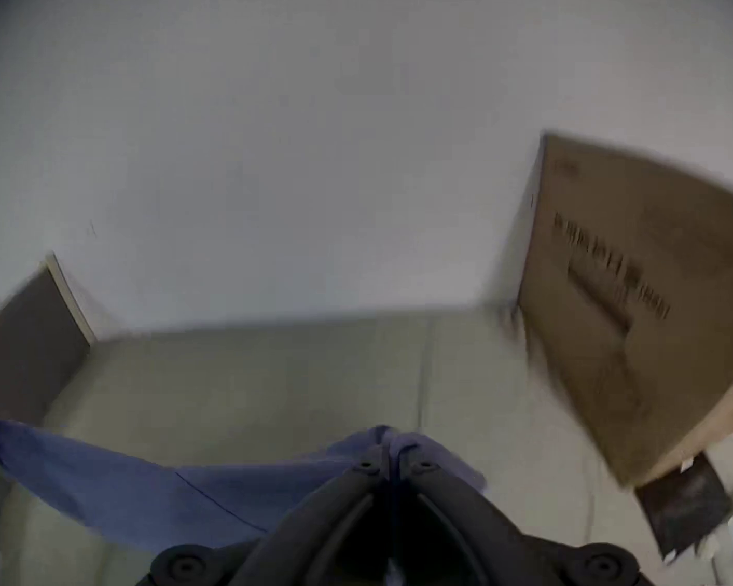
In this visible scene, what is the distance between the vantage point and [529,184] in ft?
2.025

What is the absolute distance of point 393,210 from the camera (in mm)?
665

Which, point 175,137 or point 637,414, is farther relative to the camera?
point 175,137

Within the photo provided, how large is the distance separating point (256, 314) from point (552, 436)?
760 mm

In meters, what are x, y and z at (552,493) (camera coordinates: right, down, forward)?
(0.277, 0.295, 0.309)

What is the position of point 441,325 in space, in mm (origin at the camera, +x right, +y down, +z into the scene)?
(176, 76, 672)

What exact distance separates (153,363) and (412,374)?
65.5 centimetres

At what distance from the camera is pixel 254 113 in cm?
53.6

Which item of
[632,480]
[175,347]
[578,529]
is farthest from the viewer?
[175,347]

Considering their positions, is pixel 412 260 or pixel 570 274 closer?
pixel 570 274

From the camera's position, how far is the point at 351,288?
775 millimetres

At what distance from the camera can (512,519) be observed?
0.952 feet

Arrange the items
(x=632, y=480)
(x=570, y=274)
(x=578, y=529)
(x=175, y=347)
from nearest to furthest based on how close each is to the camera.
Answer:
1. (x=578, y=529)
2. (x=632, y=480)
3. (x=570, y=274)
4. (x=175, y=347)

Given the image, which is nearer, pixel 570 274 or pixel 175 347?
pixel 570 274

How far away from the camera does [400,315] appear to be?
0.721 m

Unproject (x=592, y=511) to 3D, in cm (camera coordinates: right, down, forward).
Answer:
(33.6, 31.9, 26.4)

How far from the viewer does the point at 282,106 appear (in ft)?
1.748

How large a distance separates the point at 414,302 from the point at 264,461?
52.6 centimetres

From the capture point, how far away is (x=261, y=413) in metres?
0.495

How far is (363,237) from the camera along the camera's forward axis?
0.701m

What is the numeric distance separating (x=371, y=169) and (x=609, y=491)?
76.4 centimetres

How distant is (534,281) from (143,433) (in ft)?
3.232

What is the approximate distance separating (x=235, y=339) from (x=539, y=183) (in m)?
0.845
